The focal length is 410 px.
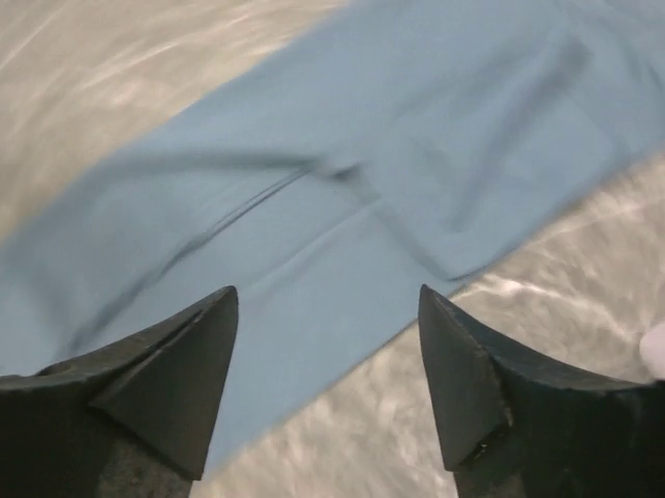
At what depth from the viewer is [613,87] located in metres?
0.349

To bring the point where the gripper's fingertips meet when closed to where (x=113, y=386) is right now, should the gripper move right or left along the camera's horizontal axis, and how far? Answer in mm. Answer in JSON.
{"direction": "left", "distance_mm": 34}

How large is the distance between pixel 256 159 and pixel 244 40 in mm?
113

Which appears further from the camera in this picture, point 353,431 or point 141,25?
point 141,25

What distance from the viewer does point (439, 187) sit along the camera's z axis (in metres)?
0.349

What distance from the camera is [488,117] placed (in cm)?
35.3

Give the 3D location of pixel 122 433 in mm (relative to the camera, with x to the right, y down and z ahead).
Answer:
(-40, 34, 74)

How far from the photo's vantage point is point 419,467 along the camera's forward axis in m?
0.330

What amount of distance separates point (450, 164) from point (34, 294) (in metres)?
0.383

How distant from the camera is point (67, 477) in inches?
2.50

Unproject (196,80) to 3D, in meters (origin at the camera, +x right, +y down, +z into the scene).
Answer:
(-0.131, -0.152, 0.370)

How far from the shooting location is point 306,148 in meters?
0.358

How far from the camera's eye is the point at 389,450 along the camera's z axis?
0.332 meters

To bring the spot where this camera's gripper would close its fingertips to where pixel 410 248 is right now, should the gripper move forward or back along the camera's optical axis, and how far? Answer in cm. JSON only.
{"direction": "forward", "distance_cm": 19.7}

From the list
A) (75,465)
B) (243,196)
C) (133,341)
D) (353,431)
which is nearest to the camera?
(75,465)

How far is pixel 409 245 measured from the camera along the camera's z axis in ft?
1.136

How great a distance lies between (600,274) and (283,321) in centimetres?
26.7

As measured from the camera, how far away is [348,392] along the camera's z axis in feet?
1.109

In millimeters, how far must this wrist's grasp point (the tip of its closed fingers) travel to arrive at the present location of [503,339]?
69

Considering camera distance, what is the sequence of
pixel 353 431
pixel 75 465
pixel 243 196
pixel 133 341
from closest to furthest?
1. pixel 75 465
2. pixel 133 341
3. pixel 353 431
4. pixel 243 196

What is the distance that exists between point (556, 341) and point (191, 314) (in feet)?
1.036

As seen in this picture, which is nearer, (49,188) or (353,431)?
(353,431)

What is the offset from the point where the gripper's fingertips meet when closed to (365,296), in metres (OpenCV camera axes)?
(0.026, 0.023, 0.195)

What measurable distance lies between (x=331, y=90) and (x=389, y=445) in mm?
306

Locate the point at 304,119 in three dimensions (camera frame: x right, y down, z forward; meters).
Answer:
(-0.032, -0.112, 0.361)

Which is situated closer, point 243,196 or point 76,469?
point 76,469

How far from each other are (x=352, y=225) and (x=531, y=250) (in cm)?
15.1
